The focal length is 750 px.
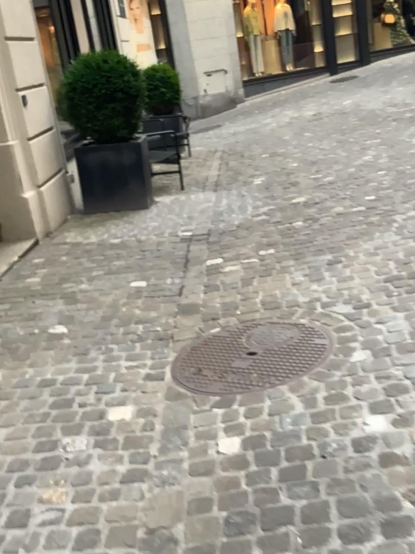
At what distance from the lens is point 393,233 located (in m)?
4.34

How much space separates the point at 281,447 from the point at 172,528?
478mm

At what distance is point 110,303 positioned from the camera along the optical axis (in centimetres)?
413

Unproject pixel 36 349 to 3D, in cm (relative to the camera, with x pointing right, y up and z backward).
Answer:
(-82, -34, -362)

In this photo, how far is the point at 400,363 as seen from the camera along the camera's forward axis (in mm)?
2831

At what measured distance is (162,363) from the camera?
10.9ft

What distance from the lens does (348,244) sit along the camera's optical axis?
4352 millimetres

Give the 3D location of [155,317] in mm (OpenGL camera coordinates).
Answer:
(-264, -207, -3842)

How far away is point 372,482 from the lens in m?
2.19

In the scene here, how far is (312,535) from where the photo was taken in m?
2.04

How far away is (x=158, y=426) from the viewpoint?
2.78 m

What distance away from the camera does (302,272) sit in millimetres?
4080

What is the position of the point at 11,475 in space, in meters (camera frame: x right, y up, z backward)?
(-0.66, -0.67, -2.56)

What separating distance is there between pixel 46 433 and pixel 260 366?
0.89 meters
